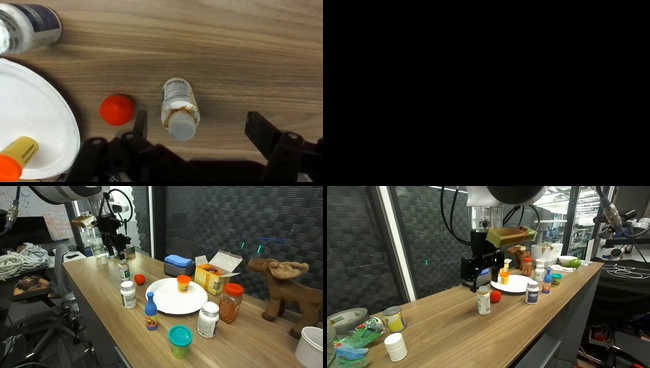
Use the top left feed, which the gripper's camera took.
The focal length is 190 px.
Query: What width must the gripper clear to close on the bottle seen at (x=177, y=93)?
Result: 4 centimeters
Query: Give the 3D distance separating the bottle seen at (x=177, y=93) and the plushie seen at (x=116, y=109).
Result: 8 centimeters
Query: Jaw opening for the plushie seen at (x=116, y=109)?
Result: 4 centimeters
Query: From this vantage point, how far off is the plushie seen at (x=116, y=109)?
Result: 23 centimeters
